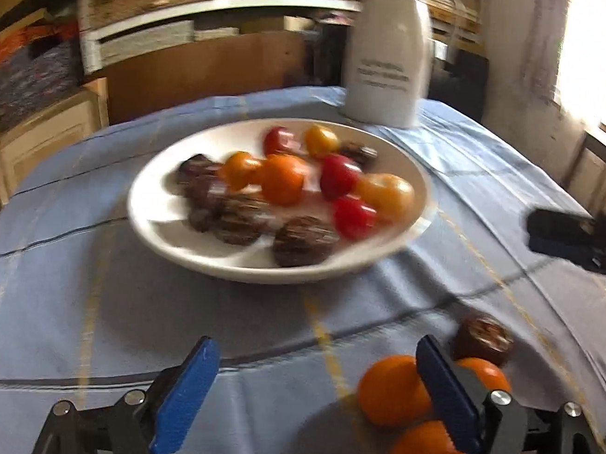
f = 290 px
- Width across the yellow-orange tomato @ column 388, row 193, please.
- 43 millimetres.
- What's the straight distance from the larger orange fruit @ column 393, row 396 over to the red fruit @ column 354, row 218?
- 119 millimetres.
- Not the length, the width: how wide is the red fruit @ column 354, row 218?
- 31 millimetres.
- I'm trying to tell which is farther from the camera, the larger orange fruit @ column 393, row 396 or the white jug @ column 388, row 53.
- The white jug.
